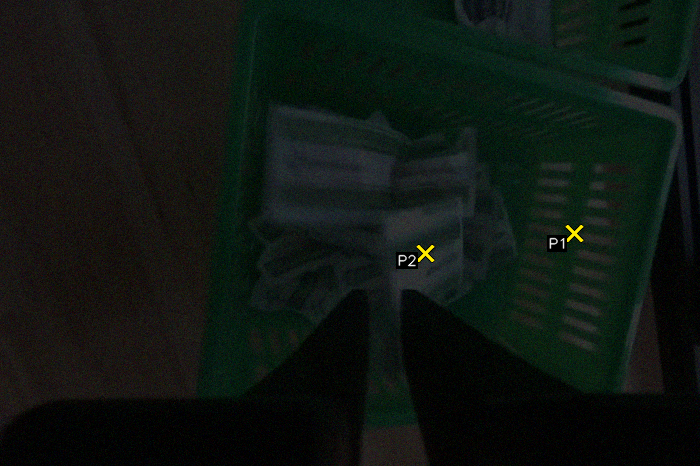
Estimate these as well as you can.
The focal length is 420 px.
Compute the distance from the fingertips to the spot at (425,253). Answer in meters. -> The fingertips are 0.052 m from the spot at (425,253).
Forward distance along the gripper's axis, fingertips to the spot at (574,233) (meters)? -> Looks like 0.070 m.
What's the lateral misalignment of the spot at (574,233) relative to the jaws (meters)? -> About 0.086 m to the right.
